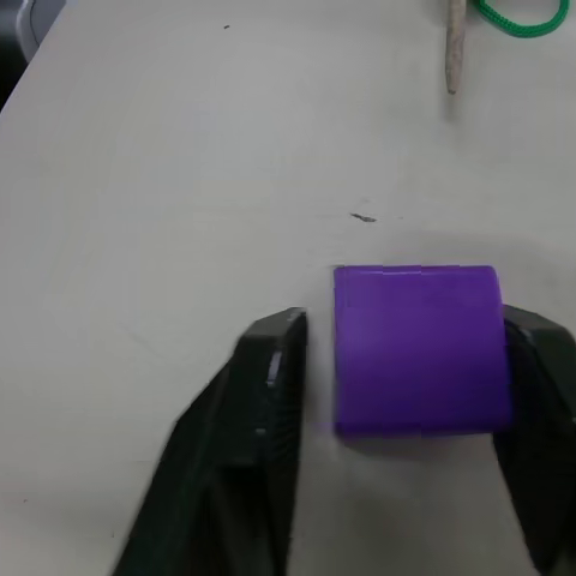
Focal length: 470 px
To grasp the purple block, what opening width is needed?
1.2 inches
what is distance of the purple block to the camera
3.2 inches
